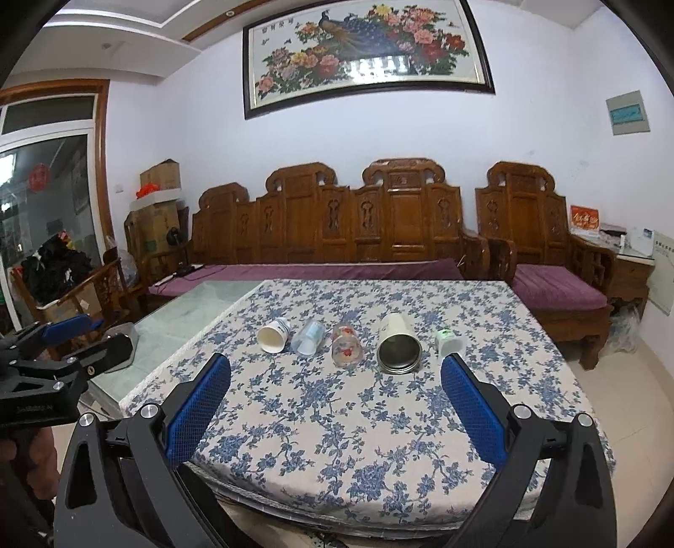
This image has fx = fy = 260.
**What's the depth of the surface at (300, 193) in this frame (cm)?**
169.6

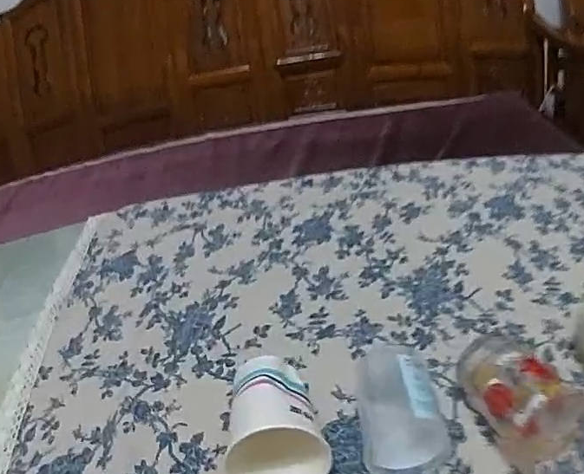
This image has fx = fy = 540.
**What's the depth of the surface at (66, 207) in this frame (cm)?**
112.1

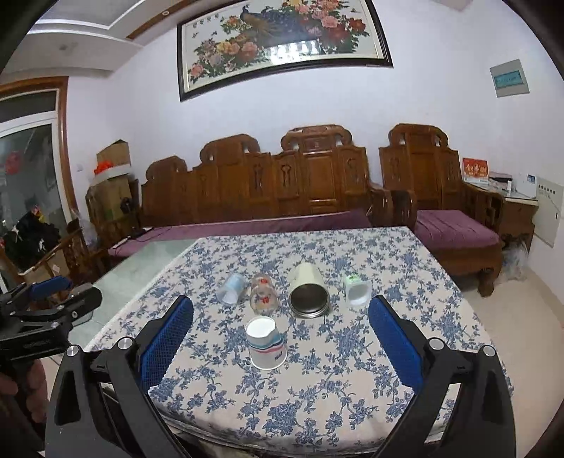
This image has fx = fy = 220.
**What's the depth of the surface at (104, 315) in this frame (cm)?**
50.6

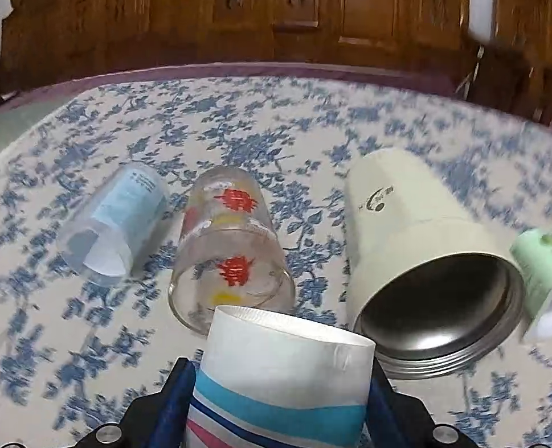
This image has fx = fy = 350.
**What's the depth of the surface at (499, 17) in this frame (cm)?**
90.9

